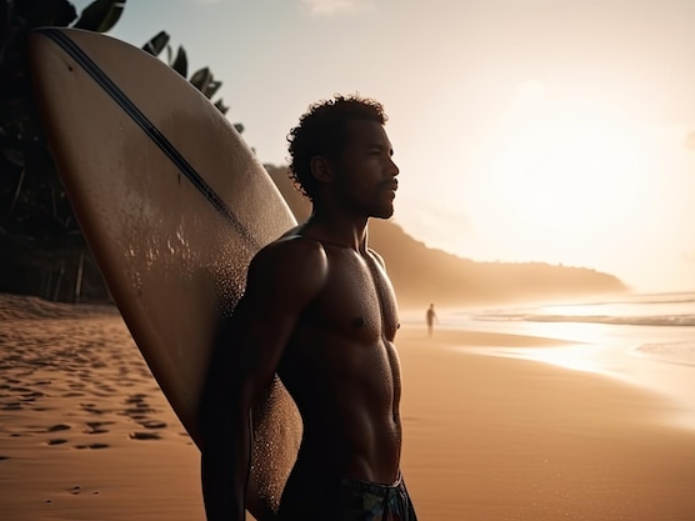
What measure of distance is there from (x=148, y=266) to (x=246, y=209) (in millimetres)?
438

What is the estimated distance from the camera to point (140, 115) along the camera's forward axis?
4.86ft

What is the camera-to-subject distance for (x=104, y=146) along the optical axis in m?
1.35

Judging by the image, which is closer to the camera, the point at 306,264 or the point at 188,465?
the point at 306,264

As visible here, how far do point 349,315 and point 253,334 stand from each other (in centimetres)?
22

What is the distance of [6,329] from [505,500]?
12.2 meters

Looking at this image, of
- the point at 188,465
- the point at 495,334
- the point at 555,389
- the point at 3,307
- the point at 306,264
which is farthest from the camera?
the point at 495,334

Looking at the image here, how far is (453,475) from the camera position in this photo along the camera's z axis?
13.8 ft

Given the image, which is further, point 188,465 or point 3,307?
point 3,307

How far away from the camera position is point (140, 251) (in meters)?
1.40

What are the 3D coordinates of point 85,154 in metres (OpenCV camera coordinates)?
(-0.51, -0.21, 1.31)

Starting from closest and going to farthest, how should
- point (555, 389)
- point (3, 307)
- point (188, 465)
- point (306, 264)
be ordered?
point (306, 264) → point (188, 465) → point (555, 389) → point (3, 307)

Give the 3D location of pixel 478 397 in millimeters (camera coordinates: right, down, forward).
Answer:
(1605, 1689, 8091)

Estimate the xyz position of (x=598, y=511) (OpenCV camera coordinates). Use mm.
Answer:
(1353, 1356, 3540)

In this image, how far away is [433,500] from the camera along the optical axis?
3662mm

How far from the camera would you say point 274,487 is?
5.35 feet

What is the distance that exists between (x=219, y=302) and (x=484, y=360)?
12945 millimetres

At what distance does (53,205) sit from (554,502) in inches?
817

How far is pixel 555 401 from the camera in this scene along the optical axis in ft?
25.9

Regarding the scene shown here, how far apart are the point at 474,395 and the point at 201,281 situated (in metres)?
7.30

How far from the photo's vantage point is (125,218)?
137 cm

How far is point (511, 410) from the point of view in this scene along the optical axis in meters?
7.18

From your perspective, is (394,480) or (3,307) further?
(3,307)
